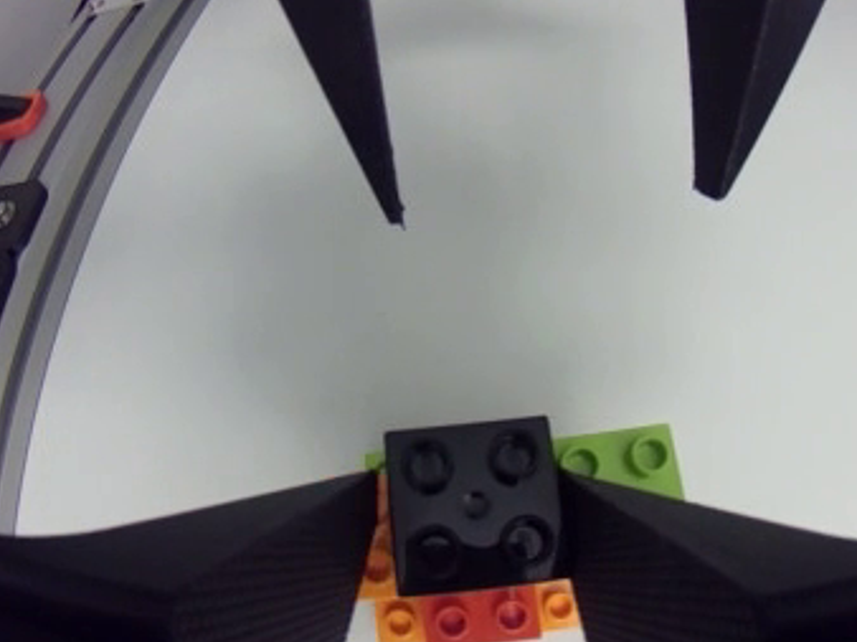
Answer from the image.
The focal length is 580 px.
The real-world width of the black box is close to 39 millimetres.
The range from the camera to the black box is 128 millimetres.
